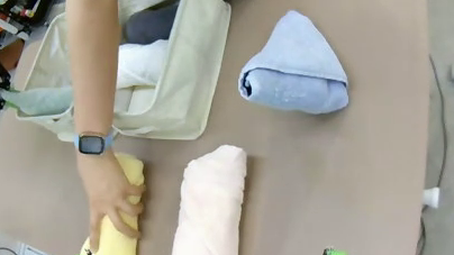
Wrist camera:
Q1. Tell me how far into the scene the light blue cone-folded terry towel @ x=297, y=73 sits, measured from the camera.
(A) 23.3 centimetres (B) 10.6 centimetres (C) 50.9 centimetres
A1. C

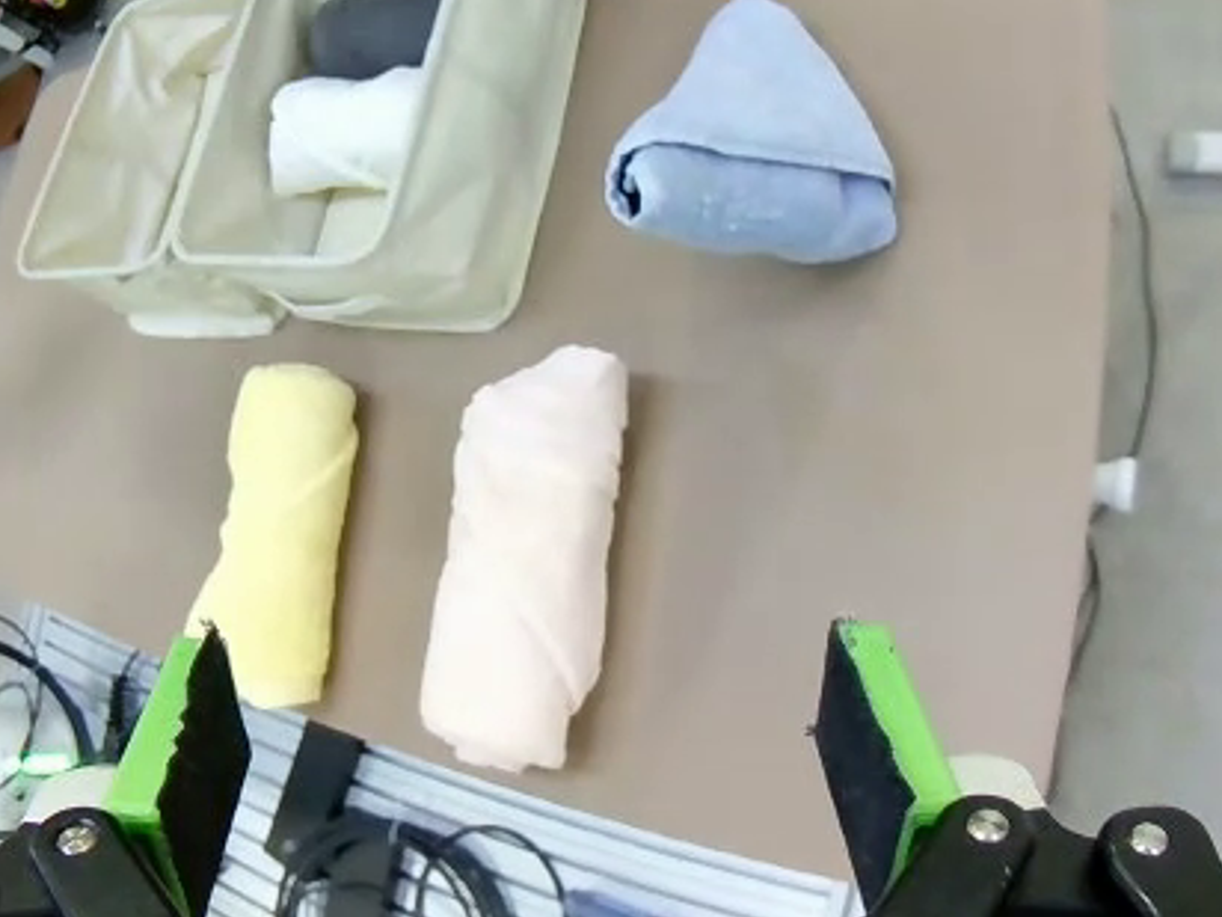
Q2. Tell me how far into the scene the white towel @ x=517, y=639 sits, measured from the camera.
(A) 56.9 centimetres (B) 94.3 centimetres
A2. A

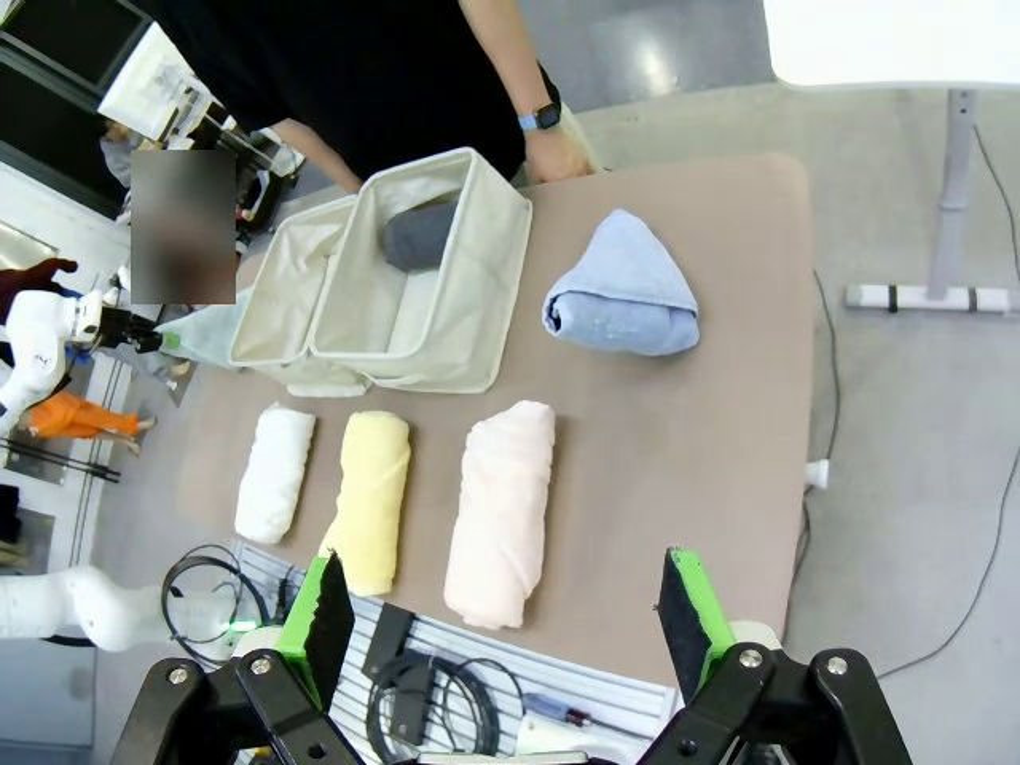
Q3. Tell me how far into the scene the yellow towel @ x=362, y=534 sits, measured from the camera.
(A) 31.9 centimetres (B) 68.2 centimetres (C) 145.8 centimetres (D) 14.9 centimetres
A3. B

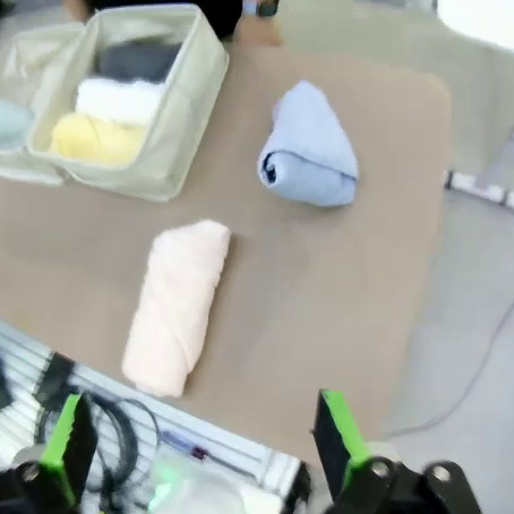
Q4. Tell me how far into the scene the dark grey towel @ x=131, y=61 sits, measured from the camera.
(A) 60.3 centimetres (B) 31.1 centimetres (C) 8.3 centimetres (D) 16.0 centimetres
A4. A

